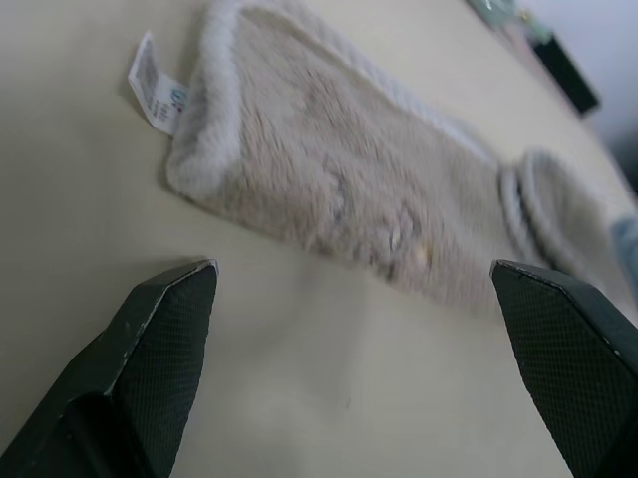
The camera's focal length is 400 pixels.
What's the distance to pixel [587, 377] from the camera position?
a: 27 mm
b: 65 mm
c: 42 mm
b
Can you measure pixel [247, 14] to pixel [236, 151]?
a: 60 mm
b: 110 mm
a
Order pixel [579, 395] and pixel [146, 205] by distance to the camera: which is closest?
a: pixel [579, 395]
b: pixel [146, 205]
a
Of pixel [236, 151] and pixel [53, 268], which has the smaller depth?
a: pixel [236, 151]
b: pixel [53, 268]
b
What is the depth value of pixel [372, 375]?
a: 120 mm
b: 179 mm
a
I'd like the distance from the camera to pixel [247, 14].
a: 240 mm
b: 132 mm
b
